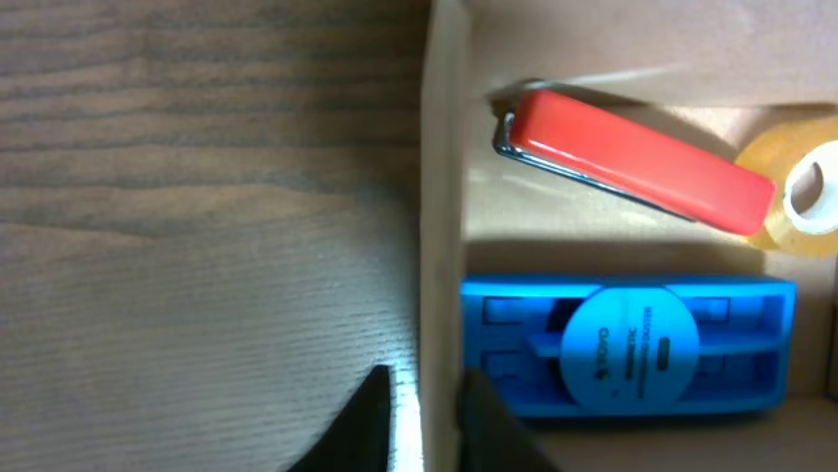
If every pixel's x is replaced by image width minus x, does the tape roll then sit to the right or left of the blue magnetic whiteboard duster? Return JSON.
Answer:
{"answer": "left"}
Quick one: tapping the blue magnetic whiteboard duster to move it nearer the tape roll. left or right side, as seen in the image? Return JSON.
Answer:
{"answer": "left"}
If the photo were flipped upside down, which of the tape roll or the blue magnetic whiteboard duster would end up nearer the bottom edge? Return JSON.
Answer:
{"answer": "the tape roll"}
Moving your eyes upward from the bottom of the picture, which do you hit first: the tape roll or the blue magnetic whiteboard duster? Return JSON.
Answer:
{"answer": "the blue magnetic whiteboard duster"}
